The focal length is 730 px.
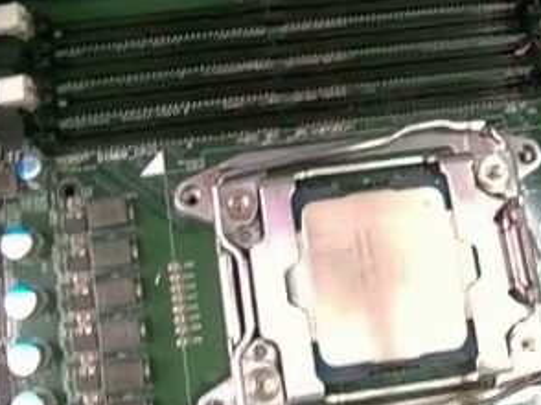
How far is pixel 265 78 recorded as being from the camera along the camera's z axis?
202 millimetres

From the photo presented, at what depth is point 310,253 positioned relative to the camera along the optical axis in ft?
0.621

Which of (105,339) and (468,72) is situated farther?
(468,72)

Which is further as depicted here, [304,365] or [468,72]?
[468,72]

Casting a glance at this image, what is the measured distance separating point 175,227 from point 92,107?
3.9 centimetres

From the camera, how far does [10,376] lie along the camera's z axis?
18.8cm

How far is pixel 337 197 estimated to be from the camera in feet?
0.633

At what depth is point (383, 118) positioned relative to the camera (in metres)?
0.203

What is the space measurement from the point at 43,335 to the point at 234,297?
5.0 cm

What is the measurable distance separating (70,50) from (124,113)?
0.023 meters

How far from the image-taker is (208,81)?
0.201m

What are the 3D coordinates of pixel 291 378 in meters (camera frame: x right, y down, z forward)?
(0.005, 0.044, 0.184)

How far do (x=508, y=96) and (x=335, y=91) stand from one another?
4.9cm

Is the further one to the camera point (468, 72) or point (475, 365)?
point (468, 72)

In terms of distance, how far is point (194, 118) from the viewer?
7.84 inches

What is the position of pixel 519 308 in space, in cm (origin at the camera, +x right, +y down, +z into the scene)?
(6.6, 2.8, 19.0)

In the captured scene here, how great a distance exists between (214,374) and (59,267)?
0.161ft

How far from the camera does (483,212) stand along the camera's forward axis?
19.3cm

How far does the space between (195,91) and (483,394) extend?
0.364 ft

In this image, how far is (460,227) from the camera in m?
0.192

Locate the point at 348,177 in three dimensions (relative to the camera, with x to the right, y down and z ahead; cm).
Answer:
(2.1, -0.7, 19.9)
